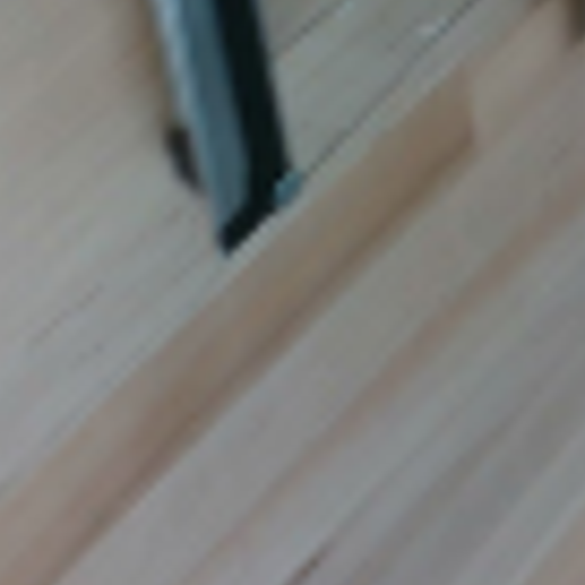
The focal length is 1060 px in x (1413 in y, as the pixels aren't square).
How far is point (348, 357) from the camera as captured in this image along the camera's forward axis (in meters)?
0.430

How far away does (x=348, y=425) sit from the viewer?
1.443 ft

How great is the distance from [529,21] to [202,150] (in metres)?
0.174

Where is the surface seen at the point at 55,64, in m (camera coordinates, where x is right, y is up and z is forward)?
(-0.073, 0.053, 0.330)

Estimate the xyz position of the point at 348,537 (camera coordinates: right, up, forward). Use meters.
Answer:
(0.024, -0.078, 0.457)

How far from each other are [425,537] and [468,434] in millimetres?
40

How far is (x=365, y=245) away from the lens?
419 millimetres

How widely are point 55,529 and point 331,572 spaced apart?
0.429 ft

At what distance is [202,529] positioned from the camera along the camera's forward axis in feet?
1.345

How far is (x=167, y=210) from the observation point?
36.5 centimetres

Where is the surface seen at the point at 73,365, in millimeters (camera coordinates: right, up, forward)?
(-73, -18, 360)

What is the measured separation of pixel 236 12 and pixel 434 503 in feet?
0.735

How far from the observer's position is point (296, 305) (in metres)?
0.408

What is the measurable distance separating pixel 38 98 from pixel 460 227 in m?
0.191

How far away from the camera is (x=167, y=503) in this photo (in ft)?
1.304

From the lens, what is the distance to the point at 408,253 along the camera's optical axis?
433 millimetres

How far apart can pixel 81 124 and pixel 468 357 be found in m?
0.205

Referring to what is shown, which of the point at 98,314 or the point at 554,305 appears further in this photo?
the point at 554,305

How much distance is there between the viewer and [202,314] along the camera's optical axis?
384 mm

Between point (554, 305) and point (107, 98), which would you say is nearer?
point (107, 98)

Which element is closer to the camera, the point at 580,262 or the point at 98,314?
the point at 98,314
